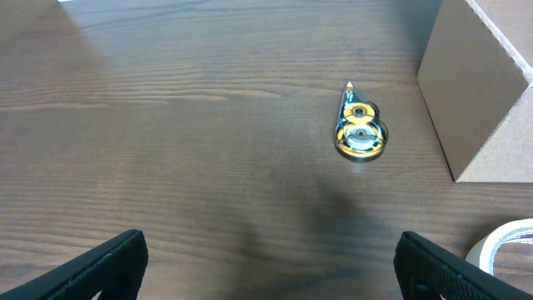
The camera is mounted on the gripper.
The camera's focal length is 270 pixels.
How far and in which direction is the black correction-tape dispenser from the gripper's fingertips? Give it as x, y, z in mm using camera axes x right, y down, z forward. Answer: [85, -49, 150]
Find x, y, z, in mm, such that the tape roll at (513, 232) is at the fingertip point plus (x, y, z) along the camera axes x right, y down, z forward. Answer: [155, 18, 73]
